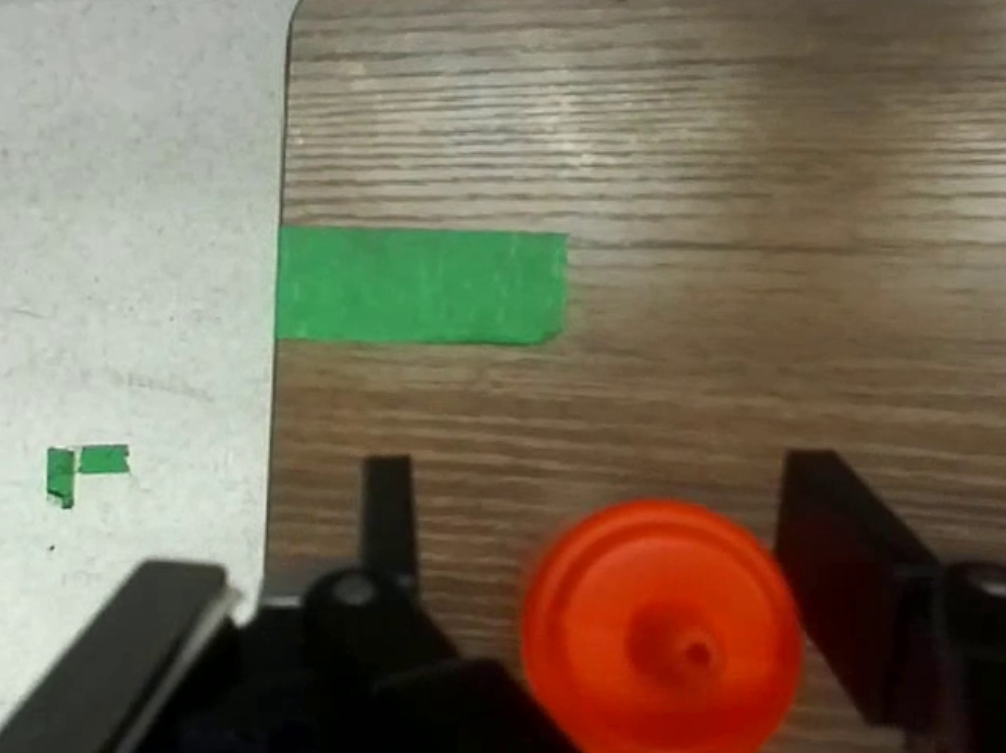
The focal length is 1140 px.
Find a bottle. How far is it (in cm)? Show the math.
Pixel: (660, 633)
Endpoints: (520, 637), (802, 633)
Size in pixels = √((802 - 520)² + (637 - 633)²) = 282 px
Real size ≈ 3.4 cm
Distance = focal length · real size / size in pixels = 1140 · 3.4 / 282 = 13.7 cm
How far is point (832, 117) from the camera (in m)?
0.230
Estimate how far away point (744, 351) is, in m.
0.231
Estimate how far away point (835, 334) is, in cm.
22.9
